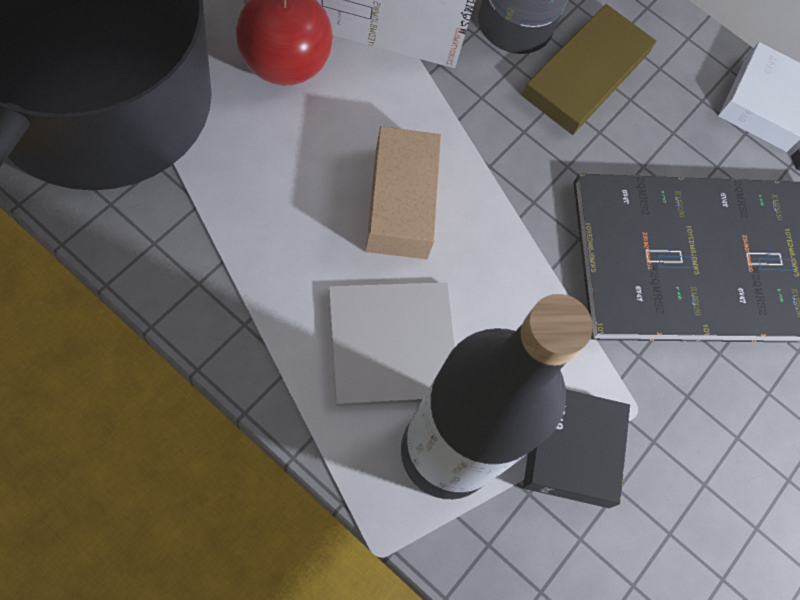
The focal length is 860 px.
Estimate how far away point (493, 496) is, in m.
0.667
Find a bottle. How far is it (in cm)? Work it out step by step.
Pixel: (494, 400)
Endpoints: (459, 342), (537, 445)
Size in pixels = sqrt((537 - 459)^2 + (445 - 342)^2) = 129 px
Physical size: about 7.4 cm
Depth = focal length * physical size / size in pixels = 860 * 7.4 / 129 = 49.3 cm
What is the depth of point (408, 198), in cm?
71.0
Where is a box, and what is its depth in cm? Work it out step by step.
Pixel: (588, 69)
Endpoints: (564, 46), (613, 91)
Size in pixels = sqrt((613 - 564)^2 + (91 - 46)^2) = 67 px
Physical size: about 6.3 cm
Depth = focal length * physical size / size in pixels = 860 * 6.3 / 67 = 80.9 cm
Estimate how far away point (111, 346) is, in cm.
147.3
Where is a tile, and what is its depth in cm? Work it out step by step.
Pixel: (388, 341)
Endpoints: (333, 346), (453, 339)
Size in pixels = sqrt((453 - 333)^2 + (346 - 339)^2) = 120 px
Physical size: about 9.8 cm
Depth = focal length * physical size / size in pixels = 860 * 9.8 / 120 = 70.2 cm
